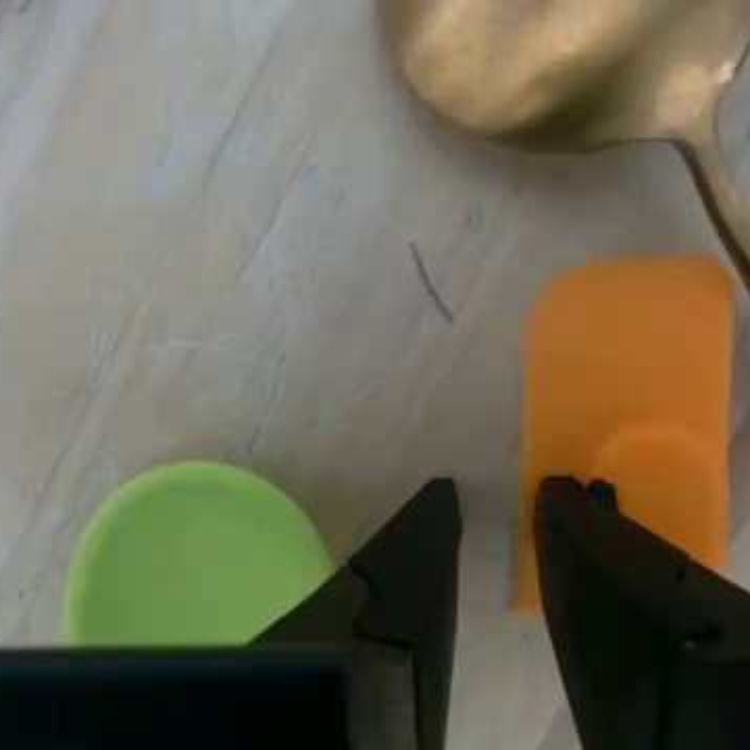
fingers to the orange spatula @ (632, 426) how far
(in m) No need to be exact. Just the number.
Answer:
0.03
